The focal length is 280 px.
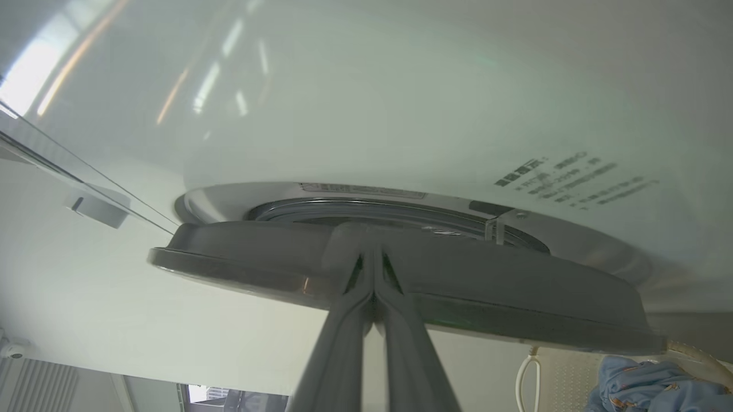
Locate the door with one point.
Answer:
(487,285)

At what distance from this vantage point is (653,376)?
0.368 metres
